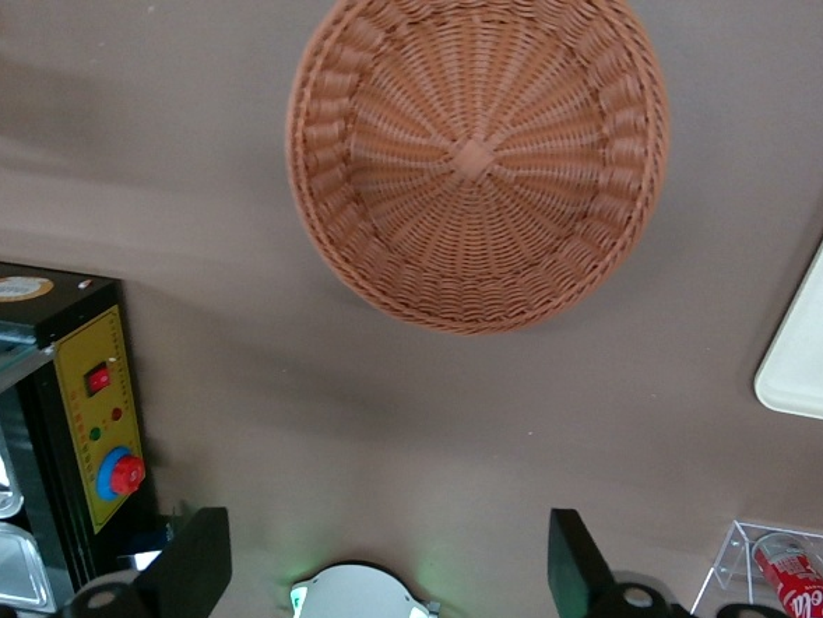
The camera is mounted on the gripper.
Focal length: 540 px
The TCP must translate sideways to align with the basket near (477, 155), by 50 millimetres to the right.
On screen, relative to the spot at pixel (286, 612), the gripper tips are higher.
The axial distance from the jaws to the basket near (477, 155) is 322 millimetres.
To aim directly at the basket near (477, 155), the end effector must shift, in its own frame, up.
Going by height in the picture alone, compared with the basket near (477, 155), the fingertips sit lower.
